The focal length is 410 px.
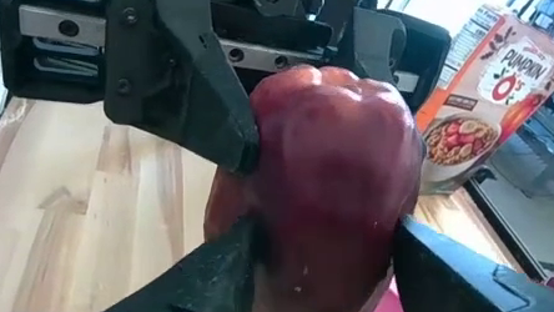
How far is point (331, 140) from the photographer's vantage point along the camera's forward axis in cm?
9.4

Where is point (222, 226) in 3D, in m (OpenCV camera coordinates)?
(-0.014, 0.019, 0.111)

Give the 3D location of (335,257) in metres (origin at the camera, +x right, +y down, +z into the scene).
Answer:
(0.014, 0.025, 0.099)

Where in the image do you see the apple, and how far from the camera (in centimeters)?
(328, 199), 9.6 centimeters

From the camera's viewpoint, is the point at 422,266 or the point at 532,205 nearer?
the point at 422,266

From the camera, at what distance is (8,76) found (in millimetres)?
151

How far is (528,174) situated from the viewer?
11.332 feet

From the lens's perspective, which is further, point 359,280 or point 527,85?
point 527,85

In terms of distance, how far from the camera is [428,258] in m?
0.083

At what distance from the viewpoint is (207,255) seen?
0.079 meters

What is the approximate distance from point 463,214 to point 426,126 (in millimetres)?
233

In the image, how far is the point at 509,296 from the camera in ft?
0.207

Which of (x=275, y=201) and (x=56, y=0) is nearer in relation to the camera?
(x=275, y=201)

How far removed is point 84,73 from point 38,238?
244mm

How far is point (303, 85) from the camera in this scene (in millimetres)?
102

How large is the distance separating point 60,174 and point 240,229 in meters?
0.372

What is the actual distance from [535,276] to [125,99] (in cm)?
67.4

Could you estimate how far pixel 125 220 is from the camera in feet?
1.292
